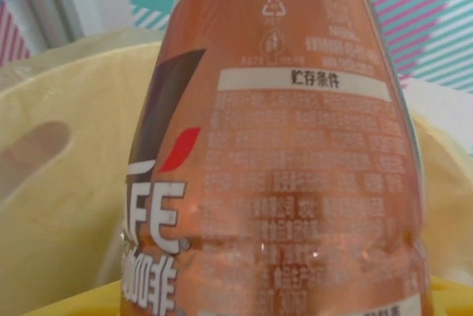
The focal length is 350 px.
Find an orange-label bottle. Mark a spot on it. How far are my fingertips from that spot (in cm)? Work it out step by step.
Where the fingertips would meet: at (282, 287), depth: about 9.3 cm
Orange-label bottle: at (273, 255), depth: about 4.9 cm
Ahead = object depth - fingertip depth = 4.9 - 9.3 = -4.4 cm
Right of the fingertips: about -0.2 cm
Down from the fingertips: about -2.1 cm
Total distance = sqrt(ahead^2 + right^2 + down^2) = sqrt((-4.4)^2 + (-0.2)^2 + (-2.1)^2) = 4.9 cm
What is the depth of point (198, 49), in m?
0.061
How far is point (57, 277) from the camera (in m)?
0.235
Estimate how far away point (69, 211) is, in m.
0.236
